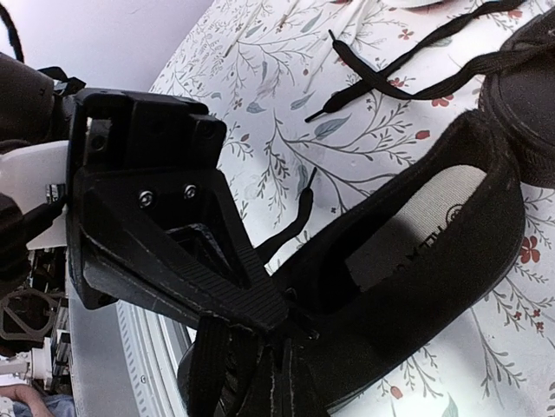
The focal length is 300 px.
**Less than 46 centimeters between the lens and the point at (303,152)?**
Yes

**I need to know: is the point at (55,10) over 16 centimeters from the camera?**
Yes

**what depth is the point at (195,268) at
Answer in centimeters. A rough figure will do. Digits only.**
9

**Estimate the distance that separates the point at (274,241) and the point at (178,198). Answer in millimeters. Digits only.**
113

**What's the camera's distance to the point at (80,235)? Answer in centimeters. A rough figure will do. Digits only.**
10

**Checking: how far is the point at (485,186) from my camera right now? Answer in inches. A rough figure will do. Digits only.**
3

